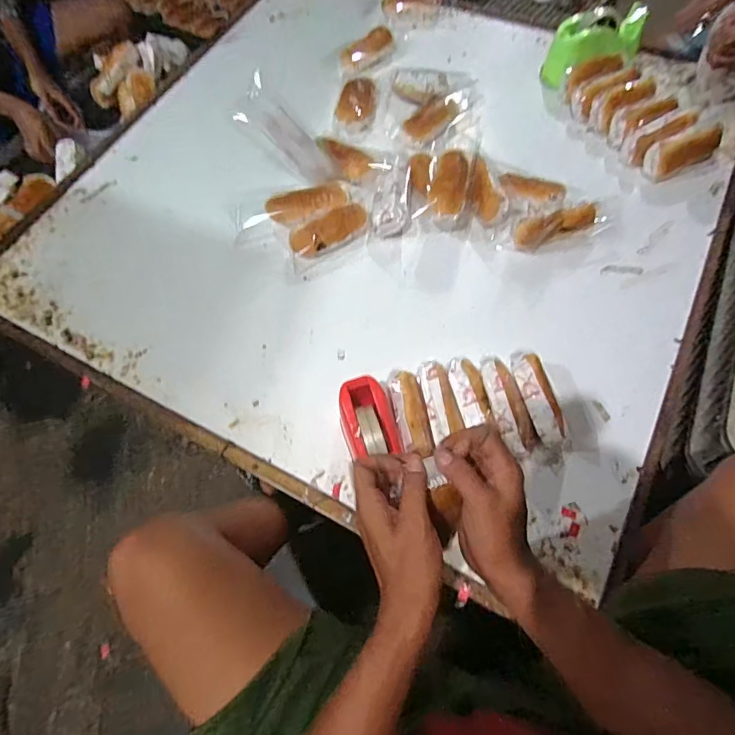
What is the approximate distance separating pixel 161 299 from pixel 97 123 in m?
0.754

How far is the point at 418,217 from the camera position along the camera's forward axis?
866 mm

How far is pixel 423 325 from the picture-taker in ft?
2.624

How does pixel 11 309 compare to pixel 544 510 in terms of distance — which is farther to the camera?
pixel 11 309

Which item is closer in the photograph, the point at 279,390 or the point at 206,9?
the point at 279,390

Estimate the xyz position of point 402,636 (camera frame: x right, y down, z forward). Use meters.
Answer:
(0.027, 0.205, 0.352)

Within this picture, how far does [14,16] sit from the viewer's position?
1119mm

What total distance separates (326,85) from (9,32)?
788mm

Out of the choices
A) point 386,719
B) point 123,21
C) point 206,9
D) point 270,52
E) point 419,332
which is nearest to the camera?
point 386,719

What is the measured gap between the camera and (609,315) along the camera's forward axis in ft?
2.571

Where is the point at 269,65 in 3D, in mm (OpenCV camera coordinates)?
(-219, -679, 1040)

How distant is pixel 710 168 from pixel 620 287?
372 mm

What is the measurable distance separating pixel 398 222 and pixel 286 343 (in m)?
0.297

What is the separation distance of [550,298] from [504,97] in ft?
1.842

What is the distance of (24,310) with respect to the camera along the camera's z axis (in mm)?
836

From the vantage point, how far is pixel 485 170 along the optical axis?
0.834 metres

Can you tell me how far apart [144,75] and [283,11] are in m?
0.409

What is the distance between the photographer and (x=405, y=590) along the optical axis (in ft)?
1.166

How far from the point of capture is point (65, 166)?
1108 millimetres

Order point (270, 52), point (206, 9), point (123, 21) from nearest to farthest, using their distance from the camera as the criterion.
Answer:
1. point (270, 52)
2. point (123, 21)
3. point (206, 9)

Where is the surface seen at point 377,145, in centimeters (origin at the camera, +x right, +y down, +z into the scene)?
(2.0, -45.2, 94.3)

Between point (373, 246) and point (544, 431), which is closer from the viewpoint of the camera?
point (544, 431)

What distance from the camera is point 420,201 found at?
0.882 m
